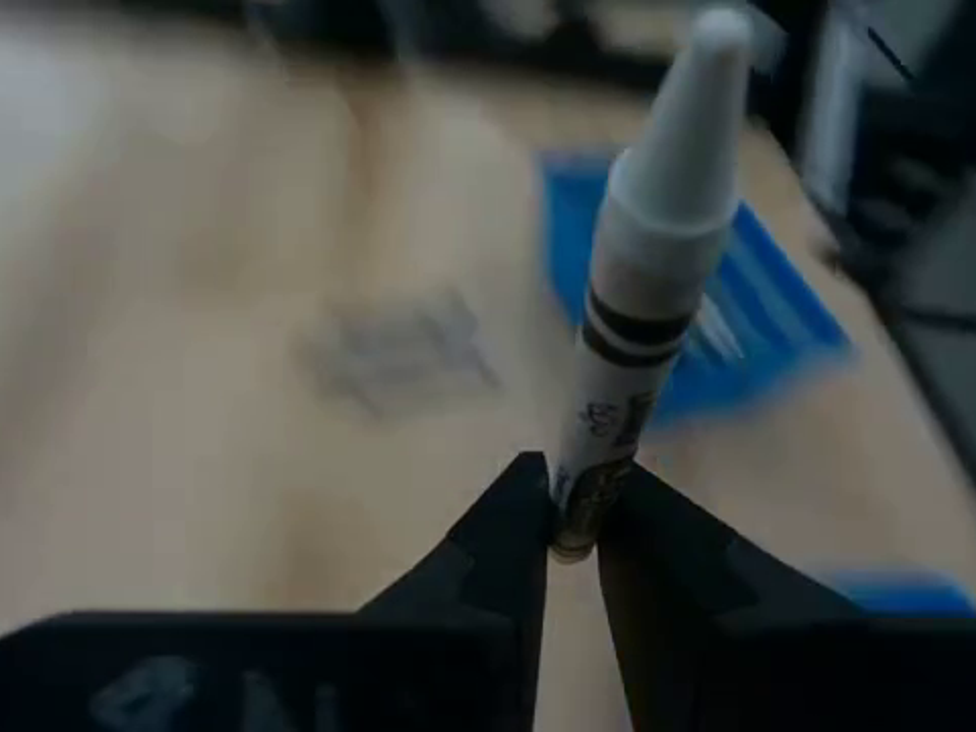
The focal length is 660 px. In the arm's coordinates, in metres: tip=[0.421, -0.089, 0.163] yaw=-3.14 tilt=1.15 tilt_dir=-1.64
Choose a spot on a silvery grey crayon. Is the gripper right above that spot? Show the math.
Silvery grey crayon: pixel (643, 265)
Going straight down, the gripper lands: below the picture
Error right in the picture ≈ -0.008 m
Error up in the picture ≈ -0.018 m (measured parallel to the ground, though from here the point appears above the landing spot)
Picture right, in the arm's axes = (cos(yaw), sin(yaw)) = (cos(-3.14), sin(-3.14)) = (-1.000, -0.002)
Picture up, in the arm's axes = (-sin(yaw), cos(yaw)) = (0.002, -1.000)
Move = error right × picture right + error up × picture up = -0.008 × (-1.000, -0.002) + (-0.018) × (0.002, -1.000) = (0.008, 0.018) m
New position = tip + move = (0.421, -0.089) + (0.008, 0.018) = (0.429, -0.071) m
Distance to move = √(0.008² + 0.018²) = 0.01970 m
Lined up (within 0.02 m)? 0.01970 < 0.02, so yes
